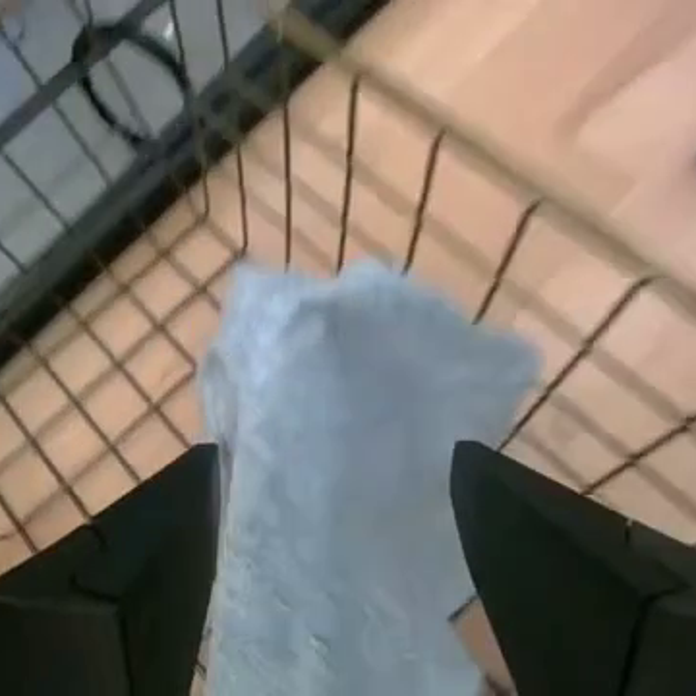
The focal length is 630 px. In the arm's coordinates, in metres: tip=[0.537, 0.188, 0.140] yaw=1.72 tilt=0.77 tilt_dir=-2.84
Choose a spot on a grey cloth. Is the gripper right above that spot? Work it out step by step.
Grey cloth: at (339, 445)
Where the gripper would land: (346, 518)
Error right in the image ≈ -0.001 m
Error up in the image ≈ 0.016 m
Image right, in the arm's axes = (cos(yaw), sin(yaw)) = (cos(1.72), sin(1.72)) = (-0.149, 0.989)
Image up, in the arm's axes = (-sin(yaw), cos(yaw)) = (-0.989, -0.149)
Move = error right * image right + error up * image up = -0.001 * (-0.149, 0.989) + 0.016 * (-0.989, -0.149) = (-0.016, -0.003) m
New position = tip + move = (0.537, 0.188) + (-0.016, -0.003) = (0.521, 0.185) m
Distance to move = sqrt((-0.016)^2 + (-0.003)^2) = 0.016 m
Lined up (within 0.02 m)? 0.016 < 0.02, so yes
